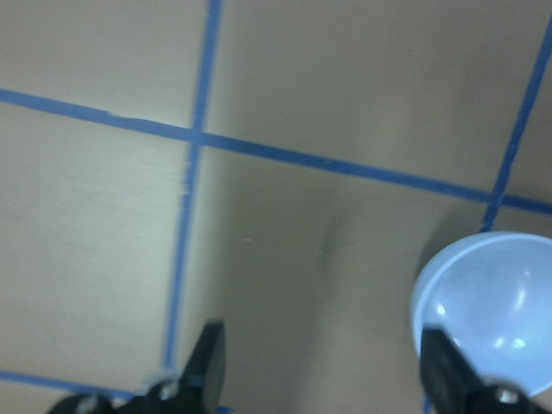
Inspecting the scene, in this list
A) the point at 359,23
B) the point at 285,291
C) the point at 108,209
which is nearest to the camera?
the point at 359,23

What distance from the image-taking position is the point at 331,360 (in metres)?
0.361

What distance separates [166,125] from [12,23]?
0.129m

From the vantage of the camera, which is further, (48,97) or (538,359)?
(538,359)

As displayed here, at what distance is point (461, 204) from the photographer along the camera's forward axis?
328mm

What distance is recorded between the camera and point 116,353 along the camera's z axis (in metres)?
0.356

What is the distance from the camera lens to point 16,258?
0.332m

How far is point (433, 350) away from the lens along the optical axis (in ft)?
0.443

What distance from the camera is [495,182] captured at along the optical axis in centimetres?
32.4

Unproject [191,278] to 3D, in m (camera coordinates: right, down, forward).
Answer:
(-0.074, 0.059, 0.339)

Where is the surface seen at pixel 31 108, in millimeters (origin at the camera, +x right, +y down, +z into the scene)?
(-187, -76, 302)

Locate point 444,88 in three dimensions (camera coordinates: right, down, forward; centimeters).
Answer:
(12.7, -9.2, 30.5)

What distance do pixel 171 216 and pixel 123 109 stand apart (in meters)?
0.090

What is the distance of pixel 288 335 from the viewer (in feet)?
1.161

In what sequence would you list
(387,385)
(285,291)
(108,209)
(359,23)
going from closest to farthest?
(359,23) < (108,209) < (285,291) < (387,385)

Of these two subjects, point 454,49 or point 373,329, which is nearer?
point 454,49

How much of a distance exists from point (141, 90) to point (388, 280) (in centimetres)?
25.2

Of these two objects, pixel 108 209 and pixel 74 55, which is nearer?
pixel 74 55

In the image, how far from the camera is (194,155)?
1.030ft

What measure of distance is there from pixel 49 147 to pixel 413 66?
0.285 m

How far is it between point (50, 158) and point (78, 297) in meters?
0.119

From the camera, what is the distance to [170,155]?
12.34 inches

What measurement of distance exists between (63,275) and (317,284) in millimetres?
215
